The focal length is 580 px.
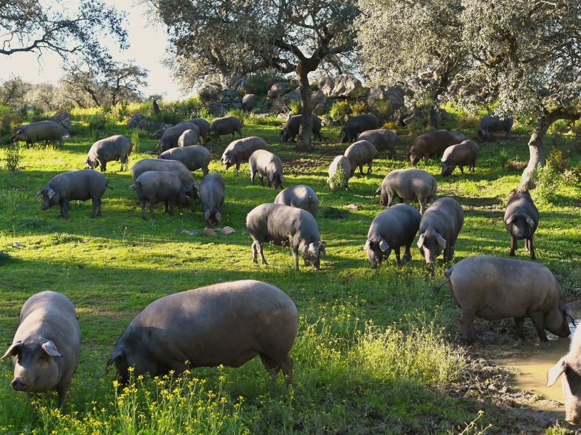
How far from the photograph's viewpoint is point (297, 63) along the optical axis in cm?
2720

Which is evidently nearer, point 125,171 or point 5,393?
point 5,393

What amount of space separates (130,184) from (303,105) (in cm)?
1011

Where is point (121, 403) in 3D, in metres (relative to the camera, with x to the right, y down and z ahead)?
(-1.76, 1.93, 6.09)

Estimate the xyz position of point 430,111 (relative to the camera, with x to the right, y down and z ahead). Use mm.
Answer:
(7378, -5590, 30556)

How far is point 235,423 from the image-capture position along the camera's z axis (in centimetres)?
631

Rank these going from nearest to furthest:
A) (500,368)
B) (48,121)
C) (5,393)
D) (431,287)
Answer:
(5,393) → (500,368) → (431,287) → (48,121)

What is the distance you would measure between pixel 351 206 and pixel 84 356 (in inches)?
475

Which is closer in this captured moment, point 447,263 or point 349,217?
point 447,263

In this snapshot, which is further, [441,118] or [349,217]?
[441,118]

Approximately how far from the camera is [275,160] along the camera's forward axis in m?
21.8

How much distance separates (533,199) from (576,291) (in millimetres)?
7642

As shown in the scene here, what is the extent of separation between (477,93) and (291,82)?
18.7 meters

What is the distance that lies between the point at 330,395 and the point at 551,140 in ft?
74.4

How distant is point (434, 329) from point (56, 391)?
6278mm

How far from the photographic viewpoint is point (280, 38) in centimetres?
2521

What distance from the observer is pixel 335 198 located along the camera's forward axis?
811 inches

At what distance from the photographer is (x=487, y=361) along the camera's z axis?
9.43m

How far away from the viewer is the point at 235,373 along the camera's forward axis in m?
8.08

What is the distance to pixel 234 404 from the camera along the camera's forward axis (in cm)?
727

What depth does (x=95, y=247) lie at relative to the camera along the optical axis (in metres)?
15.5

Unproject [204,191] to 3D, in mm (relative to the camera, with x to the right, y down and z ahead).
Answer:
(-2680, -806, 18220)

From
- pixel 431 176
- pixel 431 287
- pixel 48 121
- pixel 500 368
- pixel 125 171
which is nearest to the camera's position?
pixel 500 368
